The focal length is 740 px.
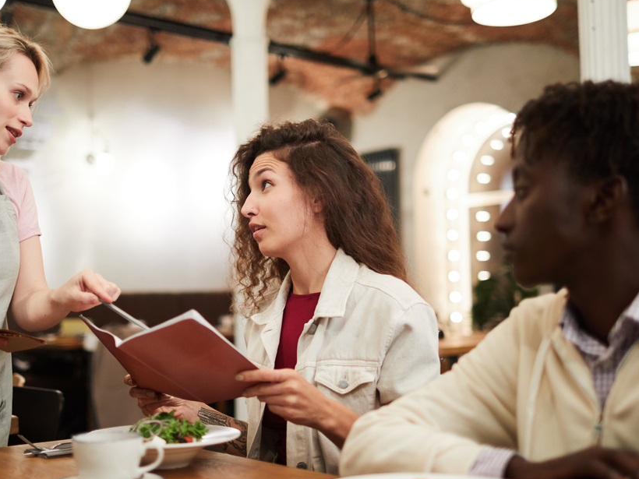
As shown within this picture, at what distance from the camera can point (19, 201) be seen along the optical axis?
6.70 feet

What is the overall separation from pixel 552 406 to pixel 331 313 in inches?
29.9

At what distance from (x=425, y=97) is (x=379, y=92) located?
2.08ft

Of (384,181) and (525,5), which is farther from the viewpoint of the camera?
(384,181)

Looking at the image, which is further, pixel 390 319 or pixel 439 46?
pixel 439 46

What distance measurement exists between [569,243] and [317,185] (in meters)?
1.02

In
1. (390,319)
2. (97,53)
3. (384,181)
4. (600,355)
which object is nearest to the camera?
(600,355)

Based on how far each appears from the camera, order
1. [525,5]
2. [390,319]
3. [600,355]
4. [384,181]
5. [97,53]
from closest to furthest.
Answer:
[600,355]
[390,319]
[525,5]
[97,53]
[384,181]

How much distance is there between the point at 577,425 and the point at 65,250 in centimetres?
825

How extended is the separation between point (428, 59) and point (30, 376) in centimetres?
640

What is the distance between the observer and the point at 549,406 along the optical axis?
123 cm

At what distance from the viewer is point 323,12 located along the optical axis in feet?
26.3

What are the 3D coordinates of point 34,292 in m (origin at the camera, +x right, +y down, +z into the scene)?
(-0.78, 0.15, 1.99)

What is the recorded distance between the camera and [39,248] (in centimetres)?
210

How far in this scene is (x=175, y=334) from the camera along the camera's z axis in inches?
52.0

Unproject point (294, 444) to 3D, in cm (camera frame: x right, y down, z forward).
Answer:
(-6, 51, 181)

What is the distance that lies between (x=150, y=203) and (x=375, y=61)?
3325 mm

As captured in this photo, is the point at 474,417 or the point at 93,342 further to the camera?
the point at 93,342

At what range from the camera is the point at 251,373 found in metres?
1.42

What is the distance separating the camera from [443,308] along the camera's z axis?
1038 cm

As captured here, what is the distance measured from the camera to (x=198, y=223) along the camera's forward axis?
32.4 ft

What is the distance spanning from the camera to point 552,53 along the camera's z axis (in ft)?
29.2

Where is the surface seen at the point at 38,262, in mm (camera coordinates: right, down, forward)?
(-798, 66, 2055)
